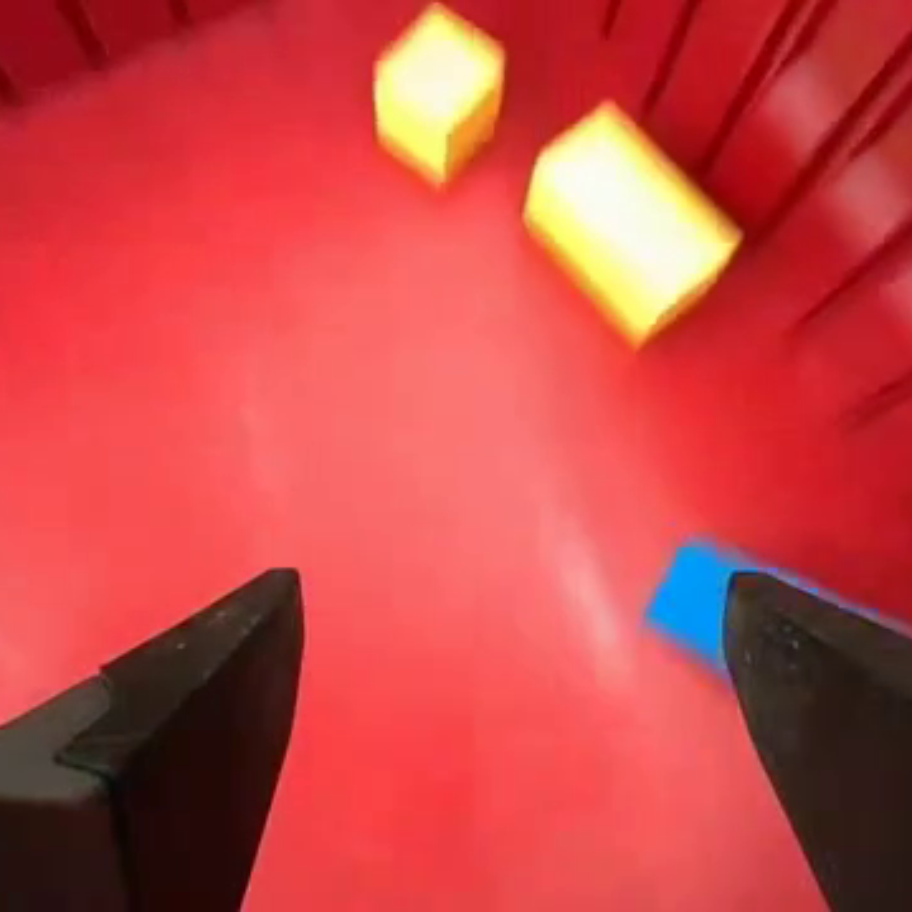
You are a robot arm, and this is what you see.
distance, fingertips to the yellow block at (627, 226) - 6.4 inches
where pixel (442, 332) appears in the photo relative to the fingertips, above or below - above
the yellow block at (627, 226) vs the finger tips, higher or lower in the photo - higher
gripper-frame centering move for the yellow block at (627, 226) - right by 1.7 inches; up by 1.5 inches
